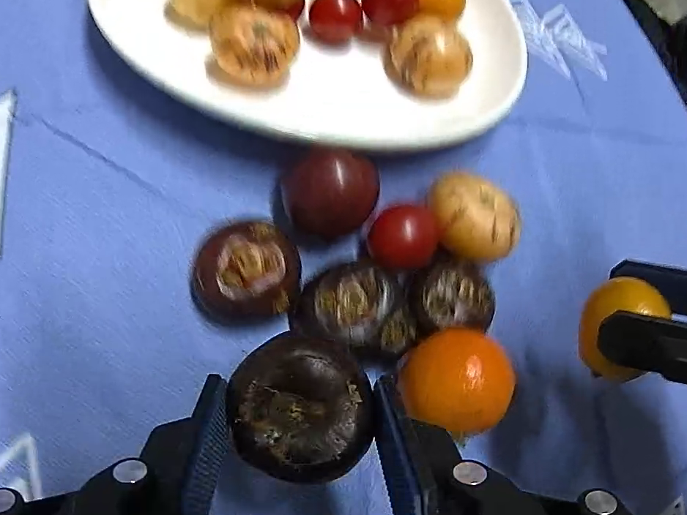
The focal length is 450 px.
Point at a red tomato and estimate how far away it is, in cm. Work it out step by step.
Position in the image: (402, 235)
Opposite edges: (401, 269), (404, 203)
Apparent size = √((404 − 401)² + (269 − 203)²) = 66 px
Real size ≈ 2.7 cm
Distance from the camera = focal length × real size / apparent size = 450 × 2.7 / 66 = 18.4 cm
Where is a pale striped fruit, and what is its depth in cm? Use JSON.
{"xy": [475, 216], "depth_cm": 17.8}
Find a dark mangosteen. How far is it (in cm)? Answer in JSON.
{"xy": [299, 412], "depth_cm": 10.9}
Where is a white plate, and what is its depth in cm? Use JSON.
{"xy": [337, 104], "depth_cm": 21.0}
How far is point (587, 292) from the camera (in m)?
0.223
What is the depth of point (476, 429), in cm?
15.3
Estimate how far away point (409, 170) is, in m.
0.217
